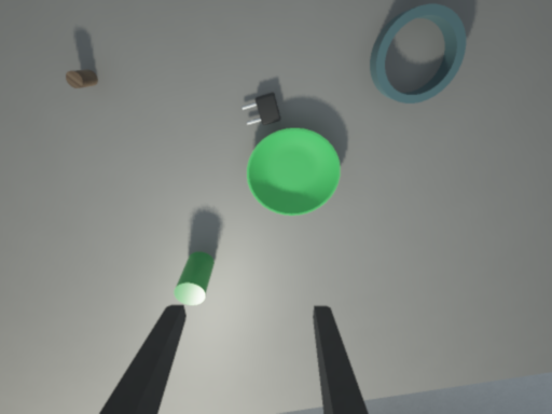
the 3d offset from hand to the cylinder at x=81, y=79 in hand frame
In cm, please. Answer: 20.6 to the left, 6.1 up and 25.9 forward
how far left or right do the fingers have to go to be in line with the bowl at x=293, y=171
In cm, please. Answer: 3.4 to the right
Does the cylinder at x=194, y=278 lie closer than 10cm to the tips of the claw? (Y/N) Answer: N
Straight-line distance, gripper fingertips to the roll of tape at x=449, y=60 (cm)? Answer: 35.3
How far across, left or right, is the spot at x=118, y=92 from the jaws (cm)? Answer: 18.5 to the left
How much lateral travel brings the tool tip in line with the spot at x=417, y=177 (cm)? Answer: 21.3 to the right
